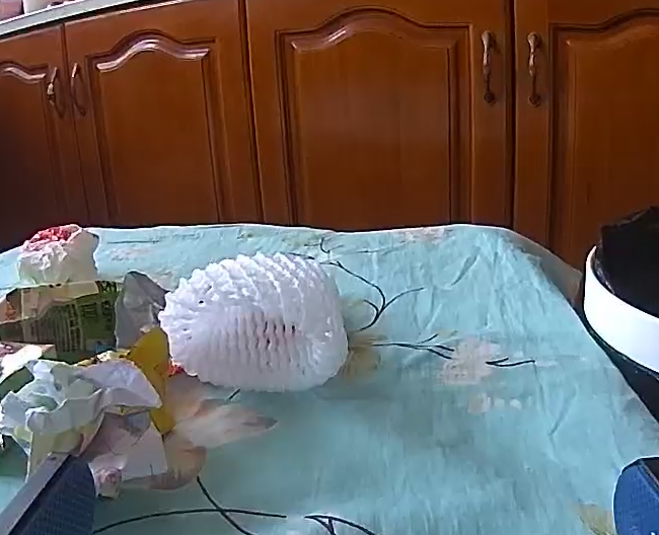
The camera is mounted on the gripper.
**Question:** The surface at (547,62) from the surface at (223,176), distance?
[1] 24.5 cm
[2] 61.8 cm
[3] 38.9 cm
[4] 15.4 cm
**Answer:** 2

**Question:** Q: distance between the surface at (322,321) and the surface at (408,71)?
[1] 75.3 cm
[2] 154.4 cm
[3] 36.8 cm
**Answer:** 1

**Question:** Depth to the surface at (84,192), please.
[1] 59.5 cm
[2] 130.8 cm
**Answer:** 2

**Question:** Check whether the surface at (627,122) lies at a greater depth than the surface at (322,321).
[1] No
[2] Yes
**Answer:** 2

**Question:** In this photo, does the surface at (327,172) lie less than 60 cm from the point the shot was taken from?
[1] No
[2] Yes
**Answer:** 1

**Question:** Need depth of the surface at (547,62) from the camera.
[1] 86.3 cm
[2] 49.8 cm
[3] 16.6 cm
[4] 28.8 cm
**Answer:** 1

